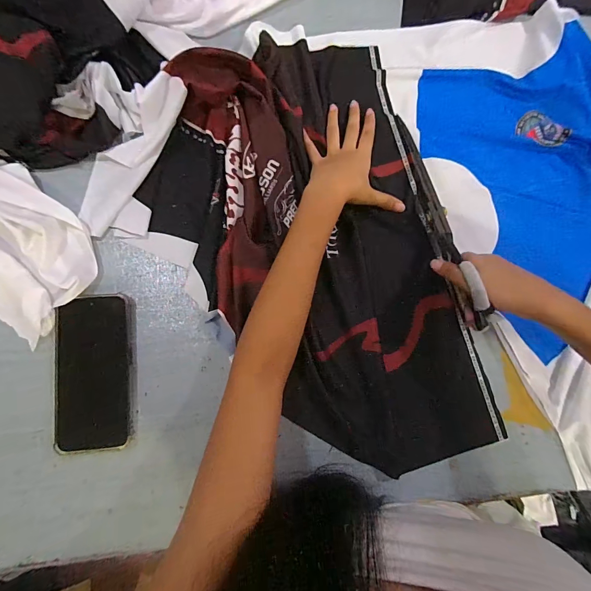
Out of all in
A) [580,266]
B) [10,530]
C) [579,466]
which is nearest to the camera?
[10,530]

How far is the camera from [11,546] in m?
0.359

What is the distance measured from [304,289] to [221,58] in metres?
0.297

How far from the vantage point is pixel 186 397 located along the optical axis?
392mm

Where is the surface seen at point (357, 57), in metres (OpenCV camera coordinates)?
(0.086, -0.330, 0.458)

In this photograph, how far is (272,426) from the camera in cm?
30.3

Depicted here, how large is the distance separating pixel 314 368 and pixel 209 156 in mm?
292

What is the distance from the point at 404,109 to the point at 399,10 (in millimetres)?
158

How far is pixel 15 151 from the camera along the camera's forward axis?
376 millimetres

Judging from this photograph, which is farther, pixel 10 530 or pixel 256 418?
pixel 10 530

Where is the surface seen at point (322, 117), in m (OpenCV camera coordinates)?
(0.036, -0.235, 0.435)

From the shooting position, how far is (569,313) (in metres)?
0.309

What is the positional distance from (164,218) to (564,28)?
611 millimetres

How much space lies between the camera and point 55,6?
1.191 feet

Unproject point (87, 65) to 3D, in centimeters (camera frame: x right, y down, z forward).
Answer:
(-24.7, -27.3, 39.2)

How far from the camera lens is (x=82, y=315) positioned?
377 mm

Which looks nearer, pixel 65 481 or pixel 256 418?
pixel 256 418

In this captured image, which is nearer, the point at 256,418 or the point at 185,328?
the point at 256,418

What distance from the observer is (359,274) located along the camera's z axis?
0.418 meters

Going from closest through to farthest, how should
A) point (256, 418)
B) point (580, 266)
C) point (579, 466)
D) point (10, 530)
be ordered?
1. point (256, 418)
2. point (10, 530)
3. point (579, 466)
4. point (580, 266)

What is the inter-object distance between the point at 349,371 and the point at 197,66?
40.3cm

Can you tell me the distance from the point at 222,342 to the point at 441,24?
52.9cm

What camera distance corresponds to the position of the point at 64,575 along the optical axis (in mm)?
1031
